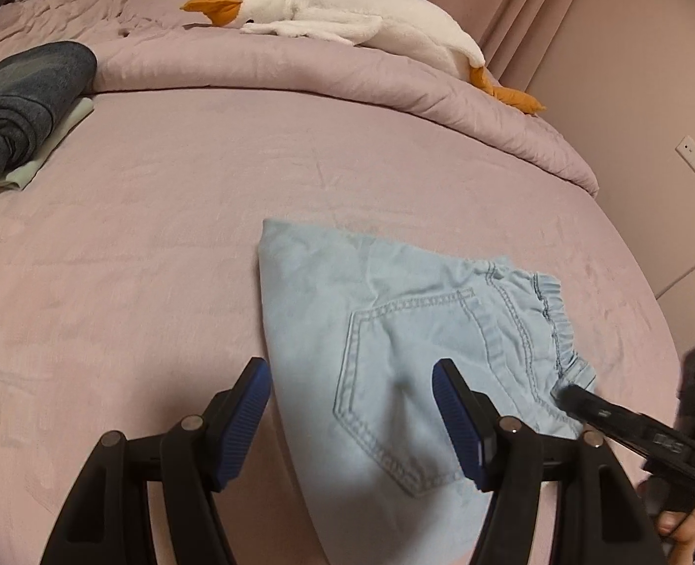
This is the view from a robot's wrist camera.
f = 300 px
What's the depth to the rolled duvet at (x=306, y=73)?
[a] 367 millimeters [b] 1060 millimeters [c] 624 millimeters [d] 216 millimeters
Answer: a
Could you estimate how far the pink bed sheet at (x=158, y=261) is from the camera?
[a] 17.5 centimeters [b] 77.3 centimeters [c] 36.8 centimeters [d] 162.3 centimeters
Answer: a
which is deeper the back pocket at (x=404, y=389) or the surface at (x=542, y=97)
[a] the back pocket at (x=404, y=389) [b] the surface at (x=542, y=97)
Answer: b
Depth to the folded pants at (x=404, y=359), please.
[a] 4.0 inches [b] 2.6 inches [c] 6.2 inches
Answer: c
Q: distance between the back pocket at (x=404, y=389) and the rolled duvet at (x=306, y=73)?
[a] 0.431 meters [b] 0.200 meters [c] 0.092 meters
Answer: a
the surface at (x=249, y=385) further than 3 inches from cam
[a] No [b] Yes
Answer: b
